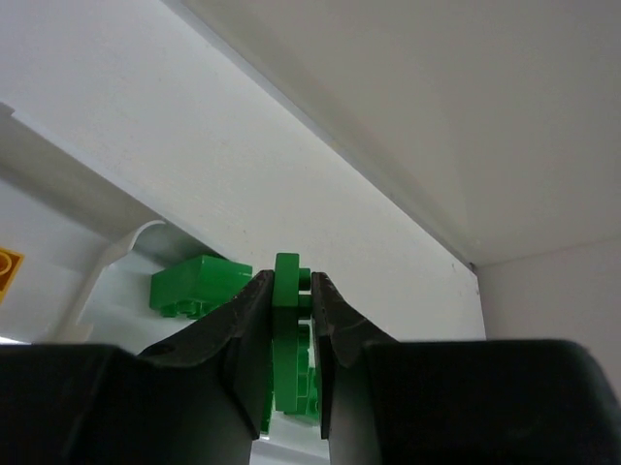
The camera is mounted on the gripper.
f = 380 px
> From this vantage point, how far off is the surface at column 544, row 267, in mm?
Its depth is about 648 mm.
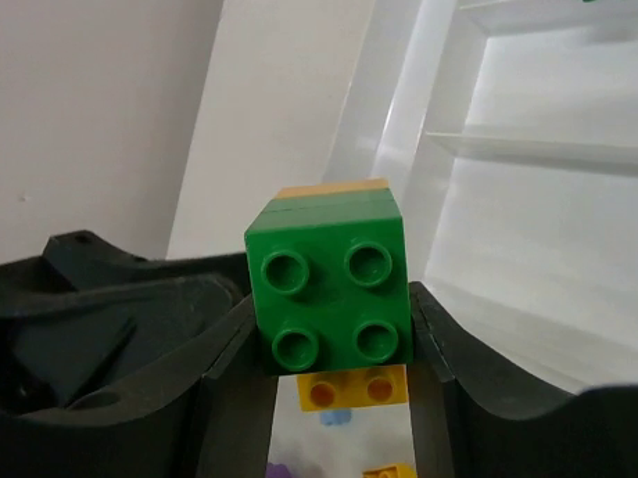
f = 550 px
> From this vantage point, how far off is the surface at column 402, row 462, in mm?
Its depth is about 341 mm.
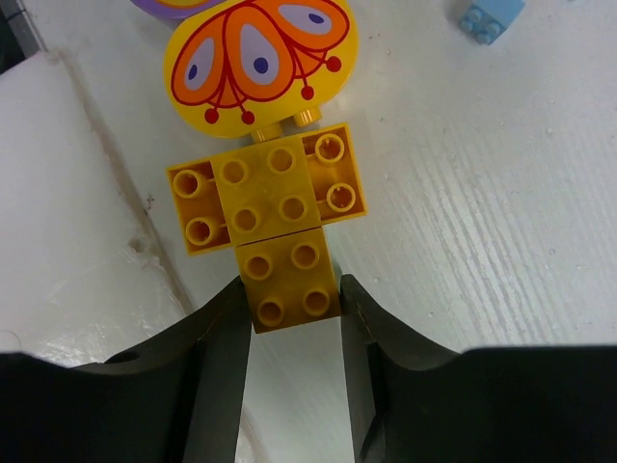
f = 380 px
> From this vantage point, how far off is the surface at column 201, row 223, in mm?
Its depth is about 133 mm.
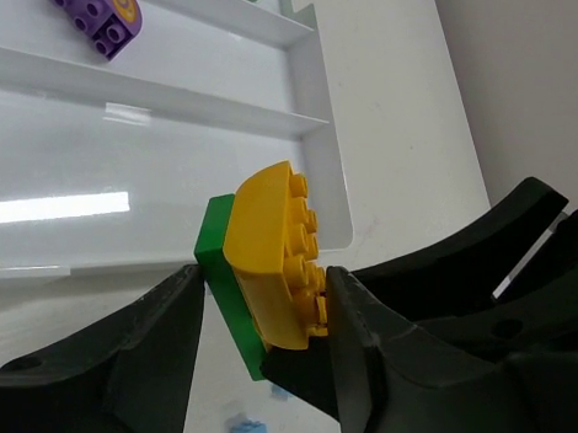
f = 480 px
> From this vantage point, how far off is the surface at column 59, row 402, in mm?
Its depth is about 56 mm.
